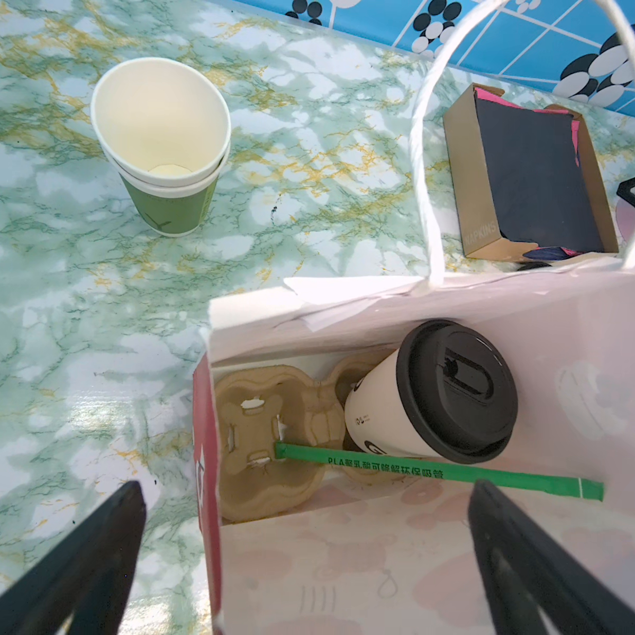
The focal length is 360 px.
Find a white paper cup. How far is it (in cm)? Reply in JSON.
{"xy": [157, 109], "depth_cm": 27.4}
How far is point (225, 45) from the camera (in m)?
0.430
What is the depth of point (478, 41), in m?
0.552
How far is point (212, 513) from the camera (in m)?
0.113
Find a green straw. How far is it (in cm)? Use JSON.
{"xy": [563, 486], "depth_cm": 20.3}
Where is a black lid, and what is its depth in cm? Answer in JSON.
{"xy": [454, 378], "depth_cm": 22.3}
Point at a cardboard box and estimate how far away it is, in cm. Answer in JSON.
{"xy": [486, 243], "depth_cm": 44.5}
